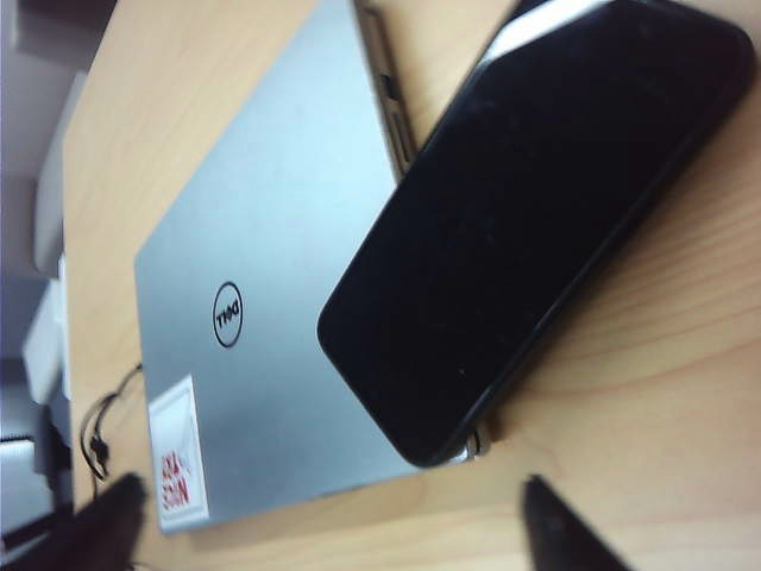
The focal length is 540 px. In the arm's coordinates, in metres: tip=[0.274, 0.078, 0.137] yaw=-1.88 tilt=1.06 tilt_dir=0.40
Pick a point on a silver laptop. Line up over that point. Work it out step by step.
Silver laptop: pixel (259, 428)
Spot straight below the gripper: (626, 453)
Offset right in the picture ≈ -0.194 m
Offset up in the picture ≈ -0.008 m (measured parallel to the ground, though from here the point appears above the landing spot)
Picture right, in the arm's axes = (cos(yaw), sin(yaw)) = (cos(-1.88), sin(-1.88)) = (-0.304, -0.953)
Picture up, in the arm's axes = (-sin(yaw), cos(yaw)) = (0.953, -0.304)
Move = offset right × picture right + offset up × picture up = -0.194 × (-0.304, -0.953) + (-0.008) × (0.953, -0.304) = (0.051, 0.187) m
Goal = tip + move = (0.274, 0.078) + (0.051, 0.187) = (0.325, 0.265) m
Distance to move = √(0.051² + 0.187²) = 0.194 m
Lined up already (within 0.02 m)? 0.194 ≥ 0.02, so no
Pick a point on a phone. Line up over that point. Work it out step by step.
Phone: pixel (585, 106)
Spot straight below the gripper: (626, 453)
Offset right in the picture ≈ 0.004 m
Offset up in the picture ≈ 0.103 m
Picture right, in the arm's axes = (cos(yaw), sin(yaw)) = (cos(-1.88), sin(-1.88)) = (-0.304, -0.953)
Picture up, in the arm's axes = (-sin(yaw), cos(yaw)) = (0.953, -0.304)
Move = offset right × picture right + offset up × picture up = 0.004 × (-0.304, -0.953) + 0.103 × (0.953, -0.304) = (0.097, -0.035) m
Goal = tip + move = (0.274, 0.078) + (0.097, -0.035) = (0.371, 0.043) m
Distance to move = √(0.097² + (-0.035)²) = 0.103 m
Lined up already (within 0.02 m)? 0.103 ≥ 0.02, so no
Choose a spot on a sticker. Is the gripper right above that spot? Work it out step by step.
Sticker: pixel (178, 463)
Spot straight below the gripper: (626, 453)
Offset right in the picture ≈ -0.307 m
Offset up in the picture ≈ -0.040 m
Picture right, in the arm's axes = (cos(yaw), sin(yaw)) = (cos(-1.88), sin(-1.88)) = (-0.304, -0.953)
Picture up, in the arm's axes = (-sin(yaw), cos(yaw)) = (0.953, -0.304)
Move = offset right × picture right + offset up × picture up = -0.307 × (-0.304, -0.953) + (-0.040) × (0.953, -0.304) = (0.055, 0.305) m
Goal = tip + move = (0.274, 0.078) + (0.055, 0.305) = (0.329, 0.383) m
Distance to move = √(0.055² + 0.305²) = 0.310 m
Lined up (within 0.02 m)? 0.310 ≥ 0.02, so no
